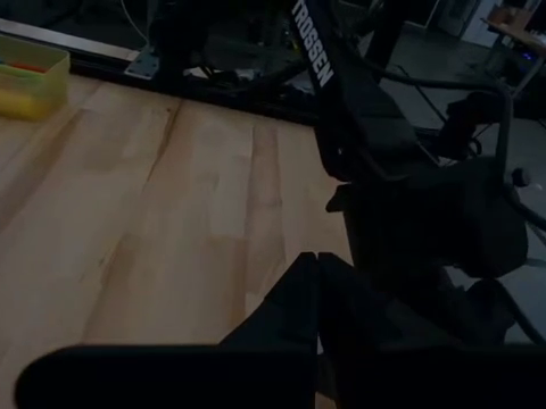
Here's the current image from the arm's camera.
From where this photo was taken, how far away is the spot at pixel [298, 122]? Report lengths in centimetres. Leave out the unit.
73.8
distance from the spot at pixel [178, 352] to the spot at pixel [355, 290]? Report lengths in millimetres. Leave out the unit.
51
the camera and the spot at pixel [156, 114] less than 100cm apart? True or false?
true
